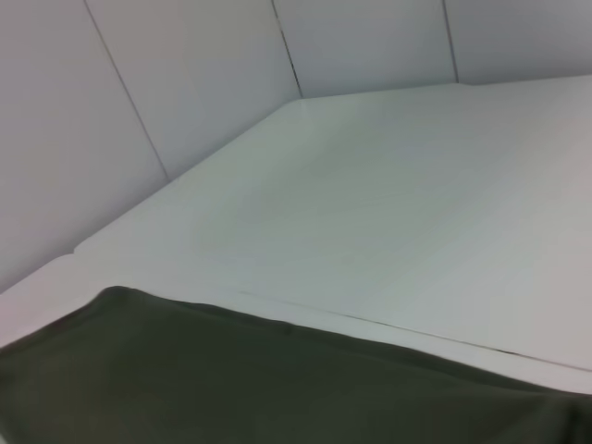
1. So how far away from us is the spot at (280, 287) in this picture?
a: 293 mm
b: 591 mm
b
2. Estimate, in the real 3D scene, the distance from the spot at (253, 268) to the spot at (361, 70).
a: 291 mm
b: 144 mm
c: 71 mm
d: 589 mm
d
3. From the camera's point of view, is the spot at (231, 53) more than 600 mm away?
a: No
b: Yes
b
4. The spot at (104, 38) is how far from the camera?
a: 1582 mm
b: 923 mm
b
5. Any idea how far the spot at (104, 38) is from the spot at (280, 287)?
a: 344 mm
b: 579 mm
b
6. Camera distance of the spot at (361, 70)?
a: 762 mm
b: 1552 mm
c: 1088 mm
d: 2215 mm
c
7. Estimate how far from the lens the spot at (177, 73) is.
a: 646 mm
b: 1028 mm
b
